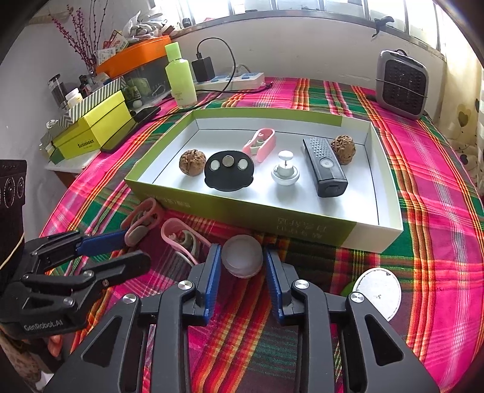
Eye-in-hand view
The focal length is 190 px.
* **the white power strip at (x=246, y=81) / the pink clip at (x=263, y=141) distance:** 26.0 centimetres
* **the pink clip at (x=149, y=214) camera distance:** 15.5 centimetres
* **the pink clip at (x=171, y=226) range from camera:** 14.2 centimetres
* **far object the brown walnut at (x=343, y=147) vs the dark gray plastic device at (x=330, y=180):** the brown walnut
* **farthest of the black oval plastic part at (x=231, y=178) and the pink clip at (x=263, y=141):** the pink clip
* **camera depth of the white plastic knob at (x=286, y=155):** 14.7 centimetres
